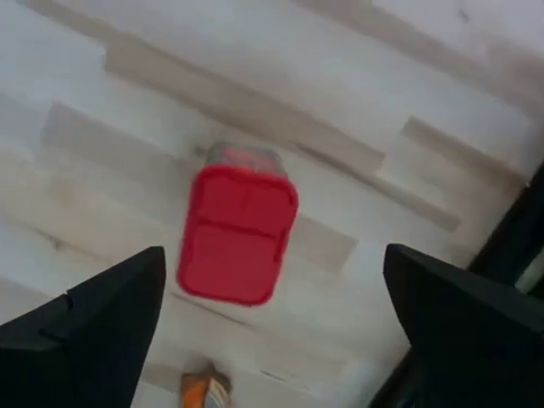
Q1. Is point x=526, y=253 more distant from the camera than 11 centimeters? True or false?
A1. True

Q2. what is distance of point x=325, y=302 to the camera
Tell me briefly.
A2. Roughly 27.2 centimeters.

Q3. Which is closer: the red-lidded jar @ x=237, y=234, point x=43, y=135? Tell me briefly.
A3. It looks like the red-lidded jar @ x=237, y=234 is nearer.

